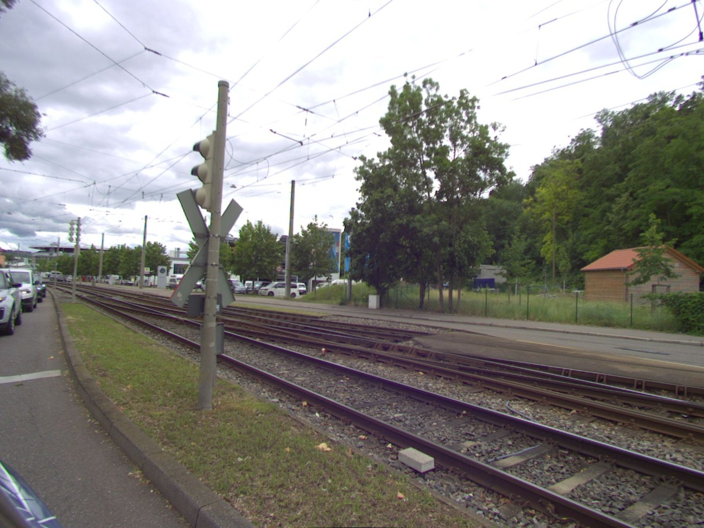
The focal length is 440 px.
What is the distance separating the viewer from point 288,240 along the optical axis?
138 ft

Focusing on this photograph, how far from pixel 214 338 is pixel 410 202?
18080mm

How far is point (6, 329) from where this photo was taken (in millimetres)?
10999

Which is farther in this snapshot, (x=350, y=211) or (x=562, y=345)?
(x=350, y=211)

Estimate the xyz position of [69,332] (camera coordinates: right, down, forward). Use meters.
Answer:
(-6.54, 1.54, 10.30)

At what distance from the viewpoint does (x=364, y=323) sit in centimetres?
1768

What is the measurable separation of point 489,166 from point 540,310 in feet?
28.0

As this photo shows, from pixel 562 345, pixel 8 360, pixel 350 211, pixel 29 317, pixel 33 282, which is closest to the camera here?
pixel 8 360

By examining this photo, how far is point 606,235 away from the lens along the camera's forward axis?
6349 centimetres

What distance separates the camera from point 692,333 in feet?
58.6

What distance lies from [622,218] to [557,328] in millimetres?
42885

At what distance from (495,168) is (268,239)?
30.4 m

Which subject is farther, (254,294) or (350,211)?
(254,294)

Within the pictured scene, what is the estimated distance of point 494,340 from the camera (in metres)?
12.5

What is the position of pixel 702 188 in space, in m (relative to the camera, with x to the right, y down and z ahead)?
(40.02, -8.43, 49.43)

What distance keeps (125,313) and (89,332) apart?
11.1 metres

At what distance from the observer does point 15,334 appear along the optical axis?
430 inches

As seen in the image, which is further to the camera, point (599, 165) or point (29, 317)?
point (599, 165)

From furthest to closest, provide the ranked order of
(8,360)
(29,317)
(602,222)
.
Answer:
(602,222) > (29,317) > (8,360)

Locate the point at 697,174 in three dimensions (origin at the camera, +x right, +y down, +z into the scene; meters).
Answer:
(38.53, -9.71, 48.25)

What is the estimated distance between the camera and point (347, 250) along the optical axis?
3462cm

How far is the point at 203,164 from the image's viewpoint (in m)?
4.90

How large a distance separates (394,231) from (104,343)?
70.3 ft
